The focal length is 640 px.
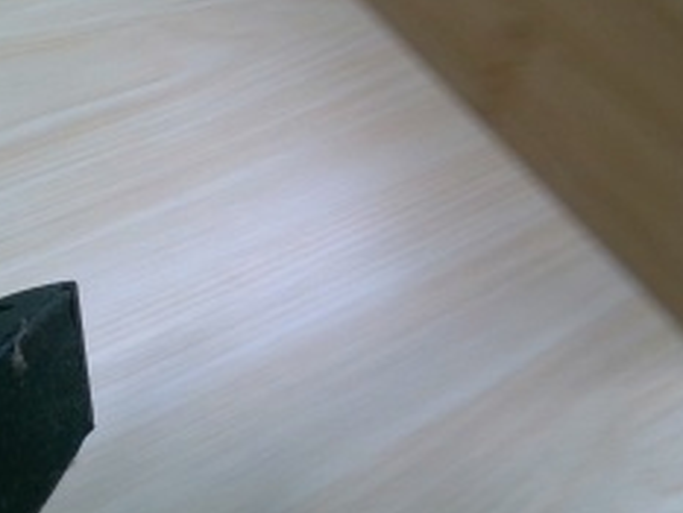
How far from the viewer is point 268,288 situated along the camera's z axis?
5.92 inches

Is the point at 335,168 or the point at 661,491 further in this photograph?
the point at 335,168

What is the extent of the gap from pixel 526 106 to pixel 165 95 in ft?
0.329

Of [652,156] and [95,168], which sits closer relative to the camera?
[652,156]

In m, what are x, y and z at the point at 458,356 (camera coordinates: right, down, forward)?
(0.027, 0.023, 0.144)

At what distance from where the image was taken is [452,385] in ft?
0.460

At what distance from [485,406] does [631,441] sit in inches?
1.28

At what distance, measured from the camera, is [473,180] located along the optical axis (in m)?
0.175

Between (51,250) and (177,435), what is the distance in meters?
0.057

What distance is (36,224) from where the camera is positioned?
0.509ft

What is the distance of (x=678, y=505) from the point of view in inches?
5.11

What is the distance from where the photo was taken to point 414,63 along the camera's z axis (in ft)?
0.657

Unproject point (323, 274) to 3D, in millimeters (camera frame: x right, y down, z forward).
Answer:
(-4, 4, 154)

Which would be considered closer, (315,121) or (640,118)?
(640,118)

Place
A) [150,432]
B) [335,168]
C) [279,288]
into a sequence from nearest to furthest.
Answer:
[150,432] → [279,288] → [335,168]

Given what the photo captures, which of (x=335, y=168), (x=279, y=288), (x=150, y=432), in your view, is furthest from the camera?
(x=335, y=168)

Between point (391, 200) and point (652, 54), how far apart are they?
6.8cm

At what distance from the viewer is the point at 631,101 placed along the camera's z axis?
0.463 feet

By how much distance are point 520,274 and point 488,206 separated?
2.2cm

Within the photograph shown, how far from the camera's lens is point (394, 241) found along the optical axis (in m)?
0.161

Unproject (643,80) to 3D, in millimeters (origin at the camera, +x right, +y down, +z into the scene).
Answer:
(65, -38, 137)

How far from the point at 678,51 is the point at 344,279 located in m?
0.085

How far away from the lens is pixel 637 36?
0.134m
